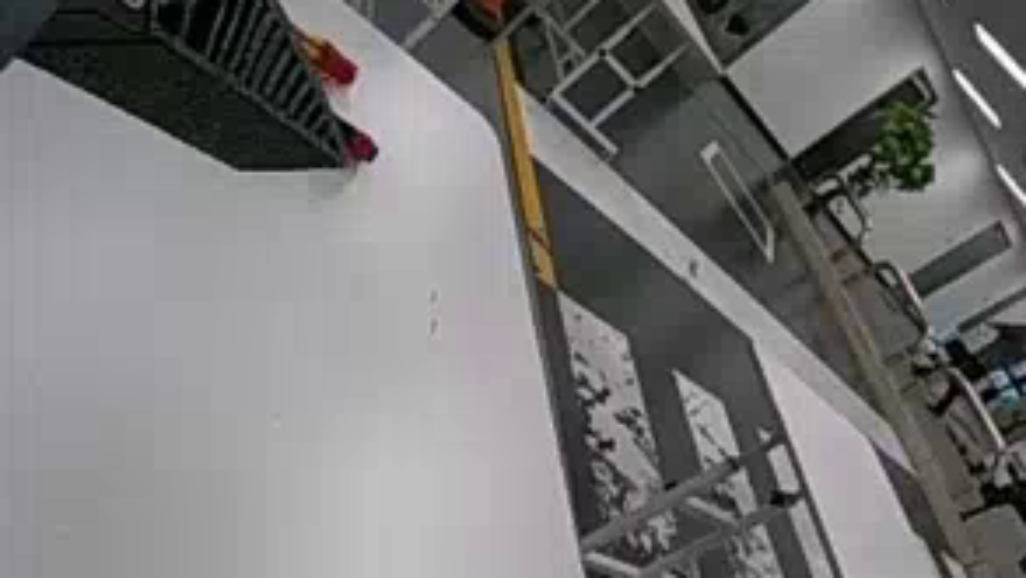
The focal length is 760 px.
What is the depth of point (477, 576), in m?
0.532
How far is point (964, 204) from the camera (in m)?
7.799
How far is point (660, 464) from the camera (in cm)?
259.9
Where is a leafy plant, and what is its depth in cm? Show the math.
Position in the image: (898, 166)
Edges: (892, 106), (892, 187)
Size in the image = 187 - 106 = 81 px
Real size ~ 78.0 cm
Depth = focal length * real size / size in the image = 760 * 78.0 / 81 = 731.9 cm
